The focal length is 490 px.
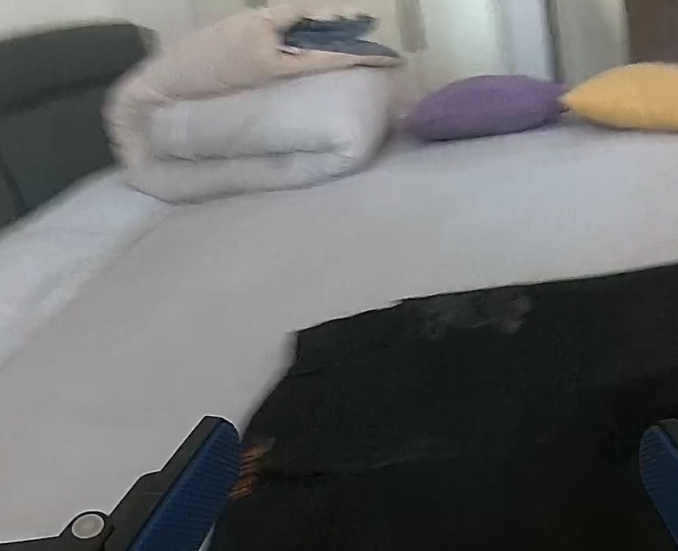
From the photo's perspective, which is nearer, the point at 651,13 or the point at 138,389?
the point at 138,389

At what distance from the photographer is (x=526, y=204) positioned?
0.676m

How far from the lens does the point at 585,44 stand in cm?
267.3

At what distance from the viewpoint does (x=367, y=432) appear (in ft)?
1.149

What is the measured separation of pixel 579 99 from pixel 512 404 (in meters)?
0.781

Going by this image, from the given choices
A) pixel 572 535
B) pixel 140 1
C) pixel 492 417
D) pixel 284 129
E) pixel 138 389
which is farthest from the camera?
pixel 140 1

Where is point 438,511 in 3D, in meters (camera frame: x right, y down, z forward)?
(0.056, 0.144, 0.270)

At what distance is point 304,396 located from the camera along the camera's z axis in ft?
1.325

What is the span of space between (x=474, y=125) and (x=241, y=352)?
78.6cm

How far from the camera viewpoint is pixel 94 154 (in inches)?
59.25

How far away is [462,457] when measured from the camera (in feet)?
0.995

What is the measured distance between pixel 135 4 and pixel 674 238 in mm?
2515

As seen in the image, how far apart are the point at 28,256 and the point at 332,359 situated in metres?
0.886

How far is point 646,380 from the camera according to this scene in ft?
0.996

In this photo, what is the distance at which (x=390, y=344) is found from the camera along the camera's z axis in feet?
1.453

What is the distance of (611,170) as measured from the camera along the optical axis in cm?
72.5

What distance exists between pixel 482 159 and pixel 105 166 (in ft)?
4.186

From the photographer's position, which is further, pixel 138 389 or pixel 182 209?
pixel 182 209

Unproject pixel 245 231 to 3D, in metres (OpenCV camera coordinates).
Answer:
(-0.167, -0.077, 0.856)

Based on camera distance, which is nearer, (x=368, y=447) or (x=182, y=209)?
(x=368, y=447)

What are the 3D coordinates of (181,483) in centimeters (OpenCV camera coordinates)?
(-3.3, 4.1, 8.8)

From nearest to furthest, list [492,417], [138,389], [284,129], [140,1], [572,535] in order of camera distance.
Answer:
[572,535], [492,417], [138,389], [284,129], [140,1]

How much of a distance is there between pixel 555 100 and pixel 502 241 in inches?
23.28
